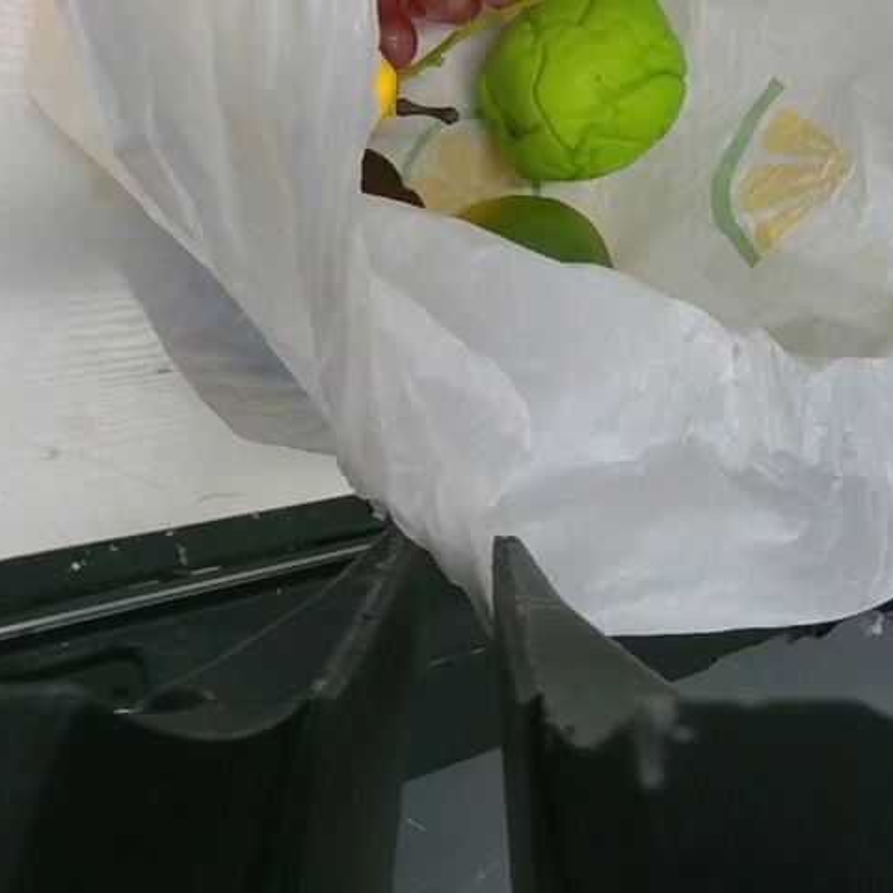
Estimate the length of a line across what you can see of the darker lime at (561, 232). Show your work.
Actual span ≈ 5.1 cm
Endpoints: (485, 199), (608, 253)
Span in the image = sqrt((608 - 485)^2 + (253 - 199)^2) = 134 px
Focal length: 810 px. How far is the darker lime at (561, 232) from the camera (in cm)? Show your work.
Depth = focal length * actual span / span in the image = 810 * 5.1 / 134 = 30.8 cm
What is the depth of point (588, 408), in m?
0.173
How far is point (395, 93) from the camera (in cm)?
24.6
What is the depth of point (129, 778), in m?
0.037
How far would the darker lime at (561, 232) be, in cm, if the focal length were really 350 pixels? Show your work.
Depth = focal length * actual span / span in the image = 350 * 5.1 / 134 = 13.3 cm
